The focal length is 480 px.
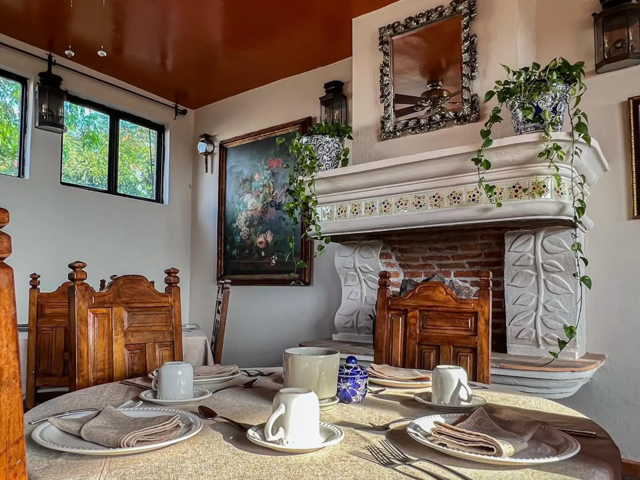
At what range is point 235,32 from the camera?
351 cm

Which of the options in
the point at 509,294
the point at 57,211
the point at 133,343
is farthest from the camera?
the point at 57,211

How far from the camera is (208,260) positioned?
457 cm

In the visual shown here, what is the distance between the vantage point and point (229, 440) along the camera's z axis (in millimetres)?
747

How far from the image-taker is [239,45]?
368 centimetres

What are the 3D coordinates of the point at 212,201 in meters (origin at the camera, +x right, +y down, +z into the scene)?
(-1.02, -0.37, 4.61)

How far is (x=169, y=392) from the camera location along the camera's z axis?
39.4 inches

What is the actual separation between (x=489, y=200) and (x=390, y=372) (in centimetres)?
140

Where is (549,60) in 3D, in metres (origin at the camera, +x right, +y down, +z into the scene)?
(1.35, -1.05, 2.90)

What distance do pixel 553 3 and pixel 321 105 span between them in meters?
1.72

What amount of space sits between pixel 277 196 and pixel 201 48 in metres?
1.26

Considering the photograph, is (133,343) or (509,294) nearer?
(133,343)

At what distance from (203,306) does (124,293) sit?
125 inches

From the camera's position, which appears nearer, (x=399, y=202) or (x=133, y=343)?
(x=133, y=343)

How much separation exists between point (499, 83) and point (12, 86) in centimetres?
336

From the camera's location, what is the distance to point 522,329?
8.47 feet

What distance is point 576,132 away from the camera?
230cm

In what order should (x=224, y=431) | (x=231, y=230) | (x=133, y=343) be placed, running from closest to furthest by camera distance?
(x=224, y=431), (x=133, y=343), (x=231, y=230)

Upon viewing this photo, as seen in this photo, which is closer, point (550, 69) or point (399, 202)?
point (550, 69)

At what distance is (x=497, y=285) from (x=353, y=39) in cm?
181

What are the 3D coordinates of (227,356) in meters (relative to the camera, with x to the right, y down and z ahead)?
(-0.82, 1.04, 4.23)

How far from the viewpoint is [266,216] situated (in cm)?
410

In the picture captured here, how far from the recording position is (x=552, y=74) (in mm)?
2241
